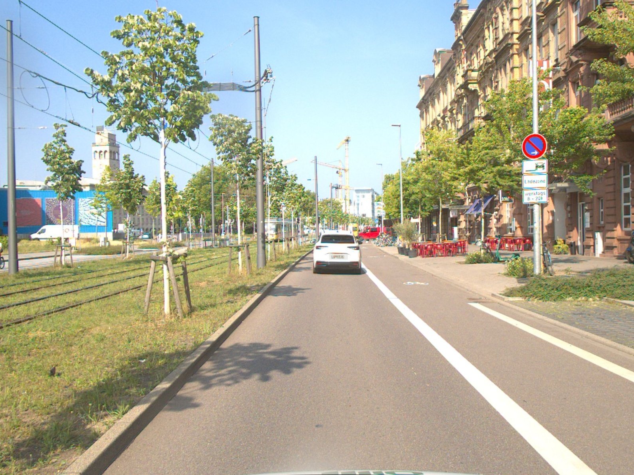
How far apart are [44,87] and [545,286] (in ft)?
69.5

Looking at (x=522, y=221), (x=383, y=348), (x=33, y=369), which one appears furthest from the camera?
(x=522, y=221)

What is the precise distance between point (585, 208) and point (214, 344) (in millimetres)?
26538

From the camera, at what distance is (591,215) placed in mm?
28569

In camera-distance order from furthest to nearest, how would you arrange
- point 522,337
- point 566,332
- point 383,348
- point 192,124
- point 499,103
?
point 499,103
point 192,124
point 566,332
point 522,337
point 383,348

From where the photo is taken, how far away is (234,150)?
2142 centimetres

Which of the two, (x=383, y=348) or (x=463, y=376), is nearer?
(x=463, y=376)

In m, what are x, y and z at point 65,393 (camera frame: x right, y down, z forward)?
(-2.25, 1.33, 5.81)

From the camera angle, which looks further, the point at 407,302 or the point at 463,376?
the point at 407,302

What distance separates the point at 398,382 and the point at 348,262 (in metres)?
16.4

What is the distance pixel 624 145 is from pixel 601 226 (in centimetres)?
469

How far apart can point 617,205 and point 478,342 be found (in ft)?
65.7

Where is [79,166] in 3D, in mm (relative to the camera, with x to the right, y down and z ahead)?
(-11434, -3254, 31182)

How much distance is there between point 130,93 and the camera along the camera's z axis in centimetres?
1104

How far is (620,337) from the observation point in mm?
9257

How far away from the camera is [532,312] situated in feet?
41.1

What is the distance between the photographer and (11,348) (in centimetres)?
885

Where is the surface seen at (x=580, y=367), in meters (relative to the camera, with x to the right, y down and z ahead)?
(3.03, 1.43, 7.27)

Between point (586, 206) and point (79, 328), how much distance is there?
80.7ft

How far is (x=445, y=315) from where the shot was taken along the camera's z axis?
1201cm

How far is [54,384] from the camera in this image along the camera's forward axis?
20.9ft

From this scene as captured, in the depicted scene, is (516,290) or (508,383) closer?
(508,383)

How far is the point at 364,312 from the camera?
1234 cm
